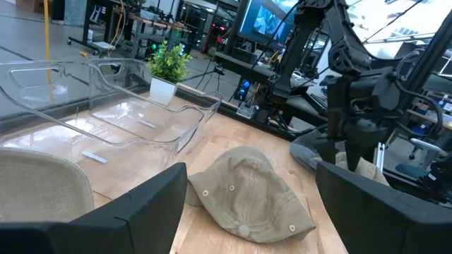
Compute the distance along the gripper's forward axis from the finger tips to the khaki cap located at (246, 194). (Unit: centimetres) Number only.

17.3

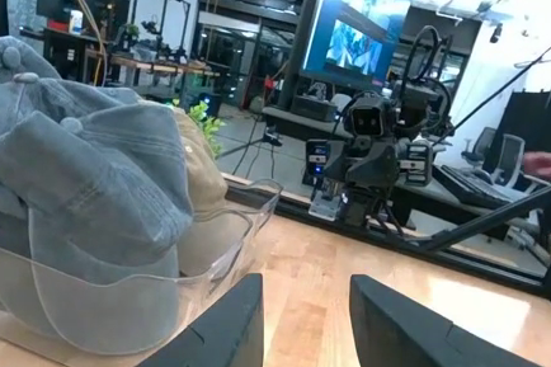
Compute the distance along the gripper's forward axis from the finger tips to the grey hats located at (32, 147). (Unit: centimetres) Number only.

14.2

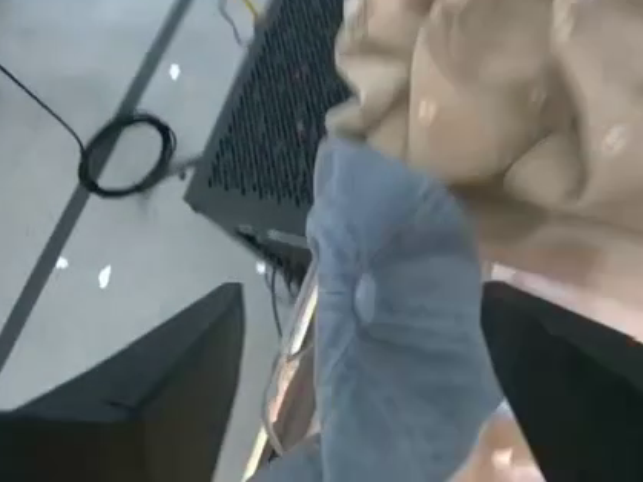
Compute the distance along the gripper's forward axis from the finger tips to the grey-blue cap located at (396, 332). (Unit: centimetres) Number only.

4.1

